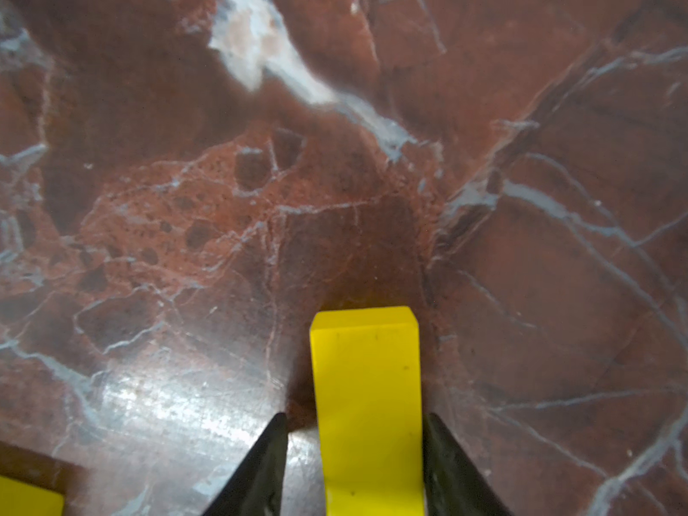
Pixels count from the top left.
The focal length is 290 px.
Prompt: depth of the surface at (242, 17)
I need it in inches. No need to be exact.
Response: It's 3 inches away.

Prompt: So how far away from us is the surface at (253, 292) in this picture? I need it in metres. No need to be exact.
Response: Somewhere near 0.09 metres.

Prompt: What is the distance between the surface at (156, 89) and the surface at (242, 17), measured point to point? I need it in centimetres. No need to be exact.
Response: 3 centimetres or so.

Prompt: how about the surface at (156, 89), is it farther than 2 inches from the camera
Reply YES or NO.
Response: YES

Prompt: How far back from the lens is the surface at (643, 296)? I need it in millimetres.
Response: Roughly 90 millimetres from the viewpoint.

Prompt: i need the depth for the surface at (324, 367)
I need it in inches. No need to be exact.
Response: Around 3 inches.

